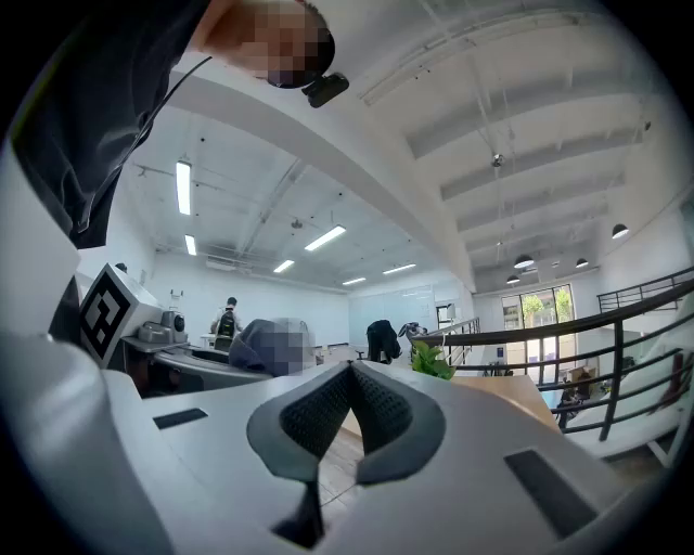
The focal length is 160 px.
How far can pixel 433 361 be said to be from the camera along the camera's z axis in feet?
1.783

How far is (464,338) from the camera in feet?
3.154

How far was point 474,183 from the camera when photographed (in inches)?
96.38

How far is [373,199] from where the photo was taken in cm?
129.2

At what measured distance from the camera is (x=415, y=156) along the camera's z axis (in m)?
2.065

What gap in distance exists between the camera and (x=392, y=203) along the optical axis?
4.372 ft

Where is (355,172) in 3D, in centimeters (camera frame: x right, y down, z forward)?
(3.5, -74.7, 102.9)

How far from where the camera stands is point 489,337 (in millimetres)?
840

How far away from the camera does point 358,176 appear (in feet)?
3.464

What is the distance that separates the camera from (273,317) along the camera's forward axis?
5108 mm
